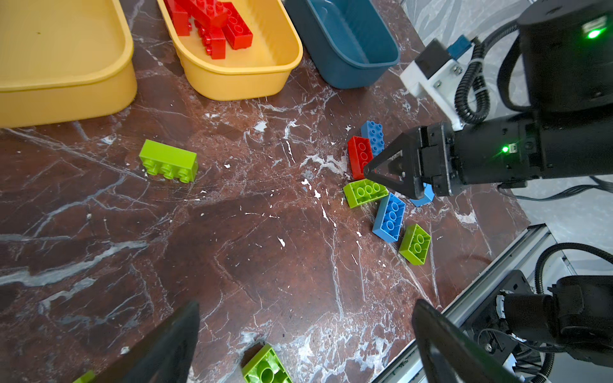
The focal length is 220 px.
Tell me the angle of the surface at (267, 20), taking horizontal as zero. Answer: 82°.
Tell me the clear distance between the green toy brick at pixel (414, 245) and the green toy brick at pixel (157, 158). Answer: 28.9 cm.
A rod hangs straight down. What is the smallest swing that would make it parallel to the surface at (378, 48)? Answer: 5°.
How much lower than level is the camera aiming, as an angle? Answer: 59°.
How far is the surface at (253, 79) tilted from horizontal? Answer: 80°.
